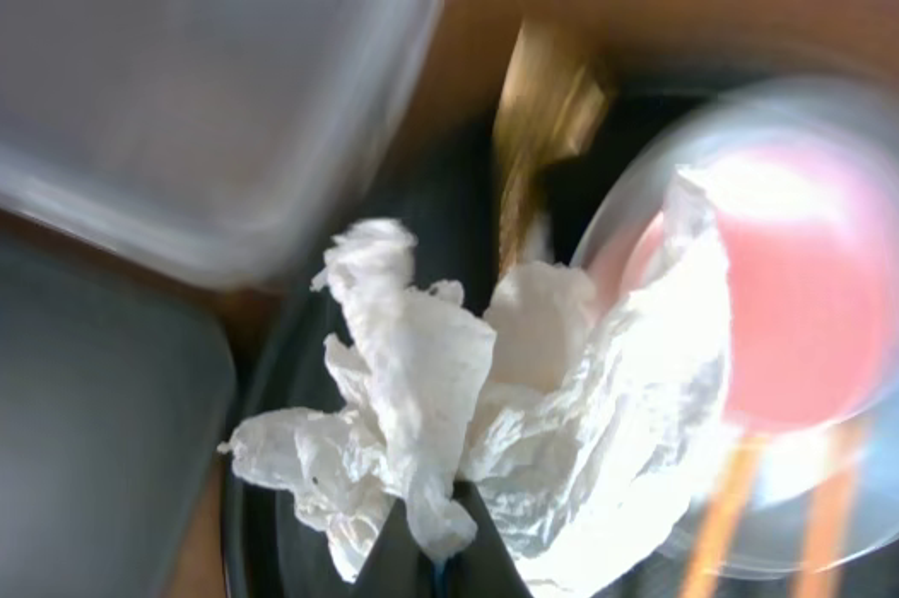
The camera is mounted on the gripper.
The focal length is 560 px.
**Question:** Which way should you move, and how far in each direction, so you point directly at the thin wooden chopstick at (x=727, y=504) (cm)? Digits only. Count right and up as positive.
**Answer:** [12.1, -10.7]

